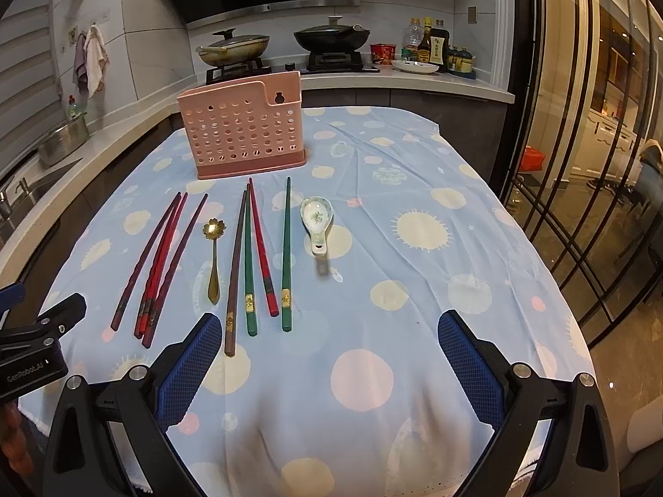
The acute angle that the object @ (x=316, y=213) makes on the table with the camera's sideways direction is 86 deg.
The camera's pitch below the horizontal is 45 deg.
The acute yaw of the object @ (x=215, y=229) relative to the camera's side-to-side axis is 76 deg.
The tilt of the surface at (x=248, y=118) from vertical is 1 deg.
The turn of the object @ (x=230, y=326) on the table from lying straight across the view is 81 deg.
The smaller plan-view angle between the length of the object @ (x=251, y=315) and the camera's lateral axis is 76 deg.
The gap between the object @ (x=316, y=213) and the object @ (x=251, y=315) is 6 cm.
